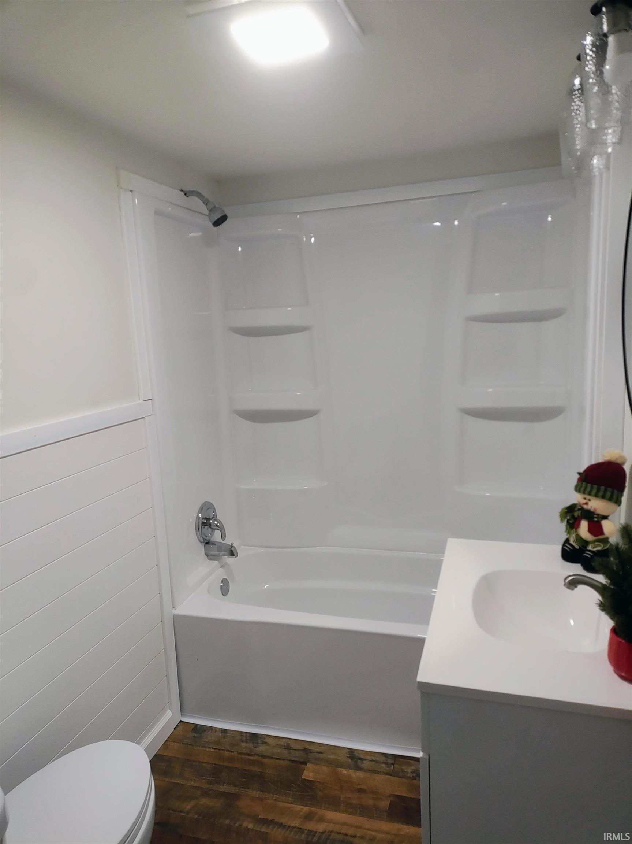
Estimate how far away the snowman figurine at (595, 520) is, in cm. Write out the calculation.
Endpoints: (612, 450), (588, 572)
True size: about 33.4 cm
Apparent size = sqrt((612 - 588)^2 + (572 - 450)^2) = 124 px
Focal length: about 610 px
Distance from the camera = focal length * true size / apparent size = 610 * 33.4 / 124 = 164.3 cm
